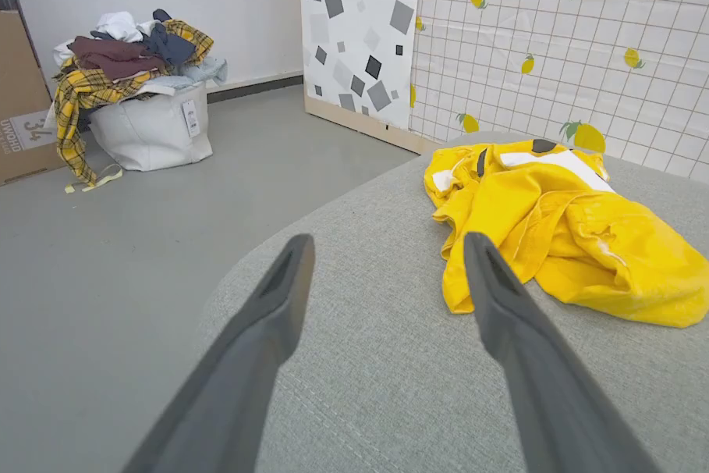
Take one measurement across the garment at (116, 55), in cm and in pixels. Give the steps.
Physical span ≈ 10.0 cm
Edges: (114, 79), (118, 41)
Span in pixels = sqrt((118 - 114)^2 + (79 - 41)^2) = 38 px
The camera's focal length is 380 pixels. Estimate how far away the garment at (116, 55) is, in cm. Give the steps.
Depth = focal length * physical span / span in pixels = 380 * 10.0 / 38 = 100.0 cm
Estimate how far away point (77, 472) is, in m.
0.54
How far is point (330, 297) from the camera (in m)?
0.30
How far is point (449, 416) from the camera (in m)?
0.22
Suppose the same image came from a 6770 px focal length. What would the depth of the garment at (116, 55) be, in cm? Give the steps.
Depth = focal length * physical span / span in pixels = 6770 * 10.0 / 38 = 1781.6 cm
